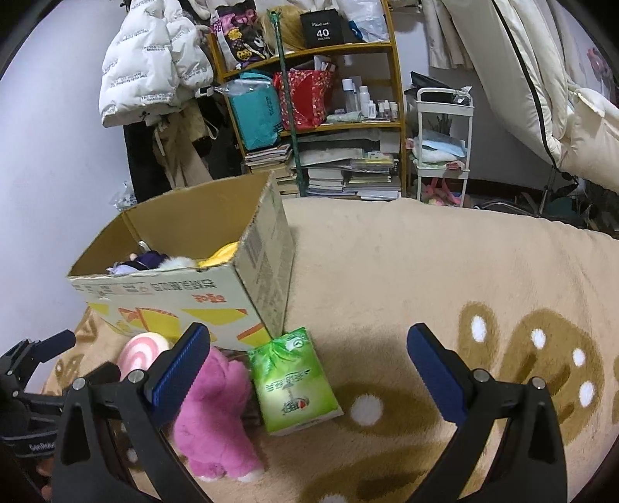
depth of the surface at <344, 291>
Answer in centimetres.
24.5 cm.

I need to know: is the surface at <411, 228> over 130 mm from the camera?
Yes.

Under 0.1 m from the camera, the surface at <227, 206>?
No.

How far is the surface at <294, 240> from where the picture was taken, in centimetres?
32.5 cm.

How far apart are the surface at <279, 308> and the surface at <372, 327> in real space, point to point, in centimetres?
8.8 cm.

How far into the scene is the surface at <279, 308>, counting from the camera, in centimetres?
21.7 cm.

